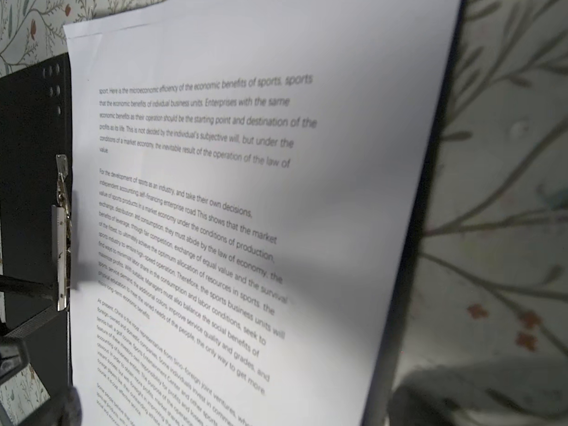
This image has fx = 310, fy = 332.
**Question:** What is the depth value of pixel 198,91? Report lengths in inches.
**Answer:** 5.3

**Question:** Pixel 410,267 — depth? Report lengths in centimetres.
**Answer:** 9.4

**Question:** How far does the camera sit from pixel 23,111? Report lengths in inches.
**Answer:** 11.0

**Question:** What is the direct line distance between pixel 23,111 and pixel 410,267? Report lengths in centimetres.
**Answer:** 36.5

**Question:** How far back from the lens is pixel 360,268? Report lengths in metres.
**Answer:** 0.100

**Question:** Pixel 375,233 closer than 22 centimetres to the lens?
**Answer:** yes

